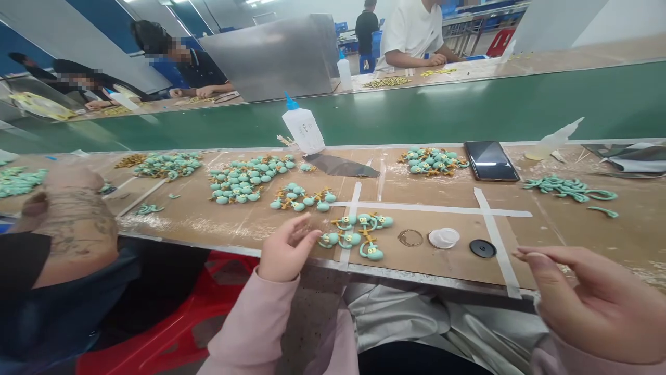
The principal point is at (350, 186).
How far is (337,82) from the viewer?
0.978m

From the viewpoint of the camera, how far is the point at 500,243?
26.7 cm

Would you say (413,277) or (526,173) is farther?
(526,173)

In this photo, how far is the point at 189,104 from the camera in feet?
4.160

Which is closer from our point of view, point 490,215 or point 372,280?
point 490,215

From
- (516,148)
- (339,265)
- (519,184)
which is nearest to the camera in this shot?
(339,265)

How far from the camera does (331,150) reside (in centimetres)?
52.3

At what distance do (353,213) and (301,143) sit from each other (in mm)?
307

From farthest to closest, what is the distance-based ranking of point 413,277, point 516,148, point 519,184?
point 516,148 → point 519,184 → point 413,277

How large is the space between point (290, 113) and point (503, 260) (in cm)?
57.2

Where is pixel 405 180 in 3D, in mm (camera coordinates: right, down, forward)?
(130, -20, 391)

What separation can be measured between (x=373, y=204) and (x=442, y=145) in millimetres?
299

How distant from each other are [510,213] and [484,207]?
0.136 ft

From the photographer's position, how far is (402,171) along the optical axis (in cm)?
41.2

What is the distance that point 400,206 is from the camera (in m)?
0.342

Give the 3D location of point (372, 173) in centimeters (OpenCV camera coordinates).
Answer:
(5.8, -4.5, 42.0)

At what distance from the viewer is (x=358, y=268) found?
27.8 cm

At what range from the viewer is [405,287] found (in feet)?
1.114

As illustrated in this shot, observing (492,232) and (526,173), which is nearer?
(492,232)

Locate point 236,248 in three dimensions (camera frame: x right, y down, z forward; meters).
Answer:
(-0.242, 0.173, 0.349)

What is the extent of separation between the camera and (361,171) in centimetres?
43.0

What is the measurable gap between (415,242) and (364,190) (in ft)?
0.578

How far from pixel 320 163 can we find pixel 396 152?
8.68 inches
